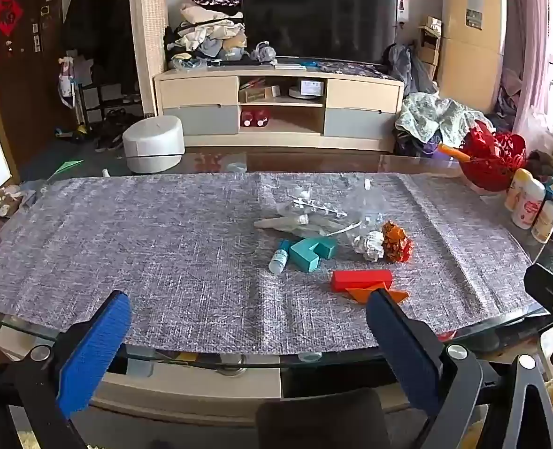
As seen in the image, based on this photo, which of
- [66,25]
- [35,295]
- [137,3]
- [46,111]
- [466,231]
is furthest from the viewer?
[46,111]

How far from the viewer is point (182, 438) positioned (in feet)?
1.53

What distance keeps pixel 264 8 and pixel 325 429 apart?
2.05 metres

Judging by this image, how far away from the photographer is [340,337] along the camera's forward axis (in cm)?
30.0

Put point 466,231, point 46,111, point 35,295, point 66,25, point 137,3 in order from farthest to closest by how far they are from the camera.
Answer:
point 46,111 → point 66,25 → point 137,3 → point 466,231 → point 35,295

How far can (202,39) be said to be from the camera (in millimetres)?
1491

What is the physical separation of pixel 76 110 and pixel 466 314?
2.47m

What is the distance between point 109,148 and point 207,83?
0.81 metres

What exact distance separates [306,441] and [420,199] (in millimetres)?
481

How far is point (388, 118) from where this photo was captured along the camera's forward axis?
1.60 meters

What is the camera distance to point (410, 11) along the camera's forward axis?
5.151ft

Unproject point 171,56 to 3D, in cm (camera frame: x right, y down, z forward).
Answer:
(-66.0, -107.9, 154.3)

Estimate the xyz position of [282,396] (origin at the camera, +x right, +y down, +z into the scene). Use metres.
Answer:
(0.014, 0.267, 0.392)

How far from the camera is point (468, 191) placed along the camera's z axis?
0.58 m

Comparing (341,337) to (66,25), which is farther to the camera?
(66,25)

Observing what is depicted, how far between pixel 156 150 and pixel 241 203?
0.93m

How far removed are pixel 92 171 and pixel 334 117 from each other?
1.37m

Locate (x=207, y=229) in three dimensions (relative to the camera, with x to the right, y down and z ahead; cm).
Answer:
(-10.7, 0.8, 44.3)

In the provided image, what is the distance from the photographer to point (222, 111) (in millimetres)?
1569

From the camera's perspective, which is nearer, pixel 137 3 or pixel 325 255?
pixel 325 255

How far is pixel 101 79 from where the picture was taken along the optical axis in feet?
5.33

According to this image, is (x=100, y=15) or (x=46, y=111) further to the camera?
(x=46, y=111)

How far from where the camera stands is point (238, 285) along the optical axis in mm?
358
